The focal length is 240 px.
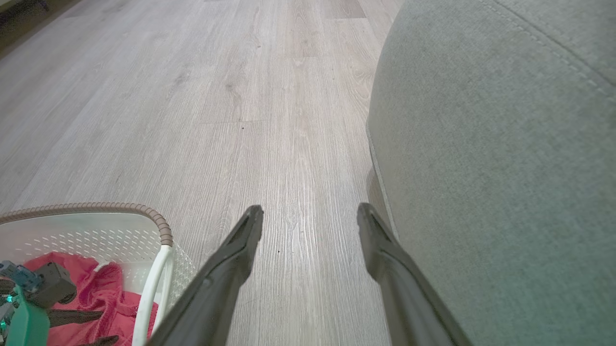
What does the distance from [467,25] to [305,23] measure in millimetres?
966

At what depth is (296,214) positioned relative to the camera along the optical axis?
0.451m

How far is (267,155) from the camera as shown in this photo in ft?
1.785

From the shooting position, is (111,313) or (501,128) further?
(111,313)

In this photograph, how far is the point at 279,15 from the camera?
1.046 meters

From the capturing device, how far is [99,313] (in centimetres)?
32.0

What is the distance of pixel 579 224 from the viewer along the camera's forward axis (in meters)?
0.100

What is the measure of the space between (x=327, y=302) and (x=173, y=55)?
0.944 m

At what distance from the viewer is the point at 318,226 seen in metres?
0.433

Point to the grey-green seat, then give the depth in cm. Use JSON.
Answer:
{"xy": [506, 168], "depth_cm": 13.6}

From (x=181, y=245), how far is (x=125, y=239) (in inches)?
4.34

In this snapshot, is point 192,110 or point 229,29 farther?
point 229,29

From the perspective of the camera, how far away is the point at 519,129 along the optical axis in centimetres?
13.0

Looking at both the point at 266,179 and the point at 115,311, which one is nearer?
the point at 115,311

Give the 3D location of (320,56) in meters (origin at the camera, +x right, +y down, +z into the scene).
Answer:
(0.043, -0.396, 0.806)

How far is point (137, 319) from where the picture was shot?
0.670 ft

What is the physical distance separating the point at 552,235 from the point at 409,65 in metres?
0.188

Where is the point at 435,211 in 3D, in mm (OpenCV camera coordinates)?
(107, 31, 200)
